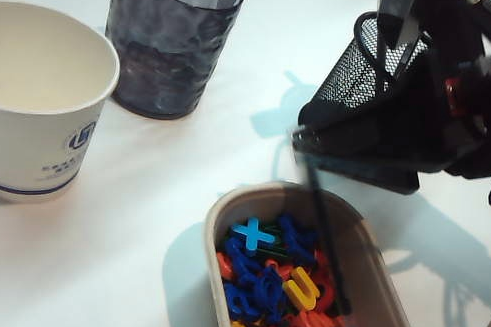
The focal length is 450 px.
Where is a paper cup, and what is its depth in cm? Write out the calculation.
Position in the image: (39, 70)
Edges: (40, 7), (40, 200)
Apparent size = 200 − 7 = 193 px
Physical size ≈ 10.0 cm
Depth = focal length × physical size ÷ apparent size = 450 × 10.0 ÷ 193 = 23.3 cm
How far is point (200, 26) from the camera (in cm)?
26.6
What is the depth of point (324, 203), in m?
0.291
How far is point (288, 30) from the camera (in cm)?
46.9
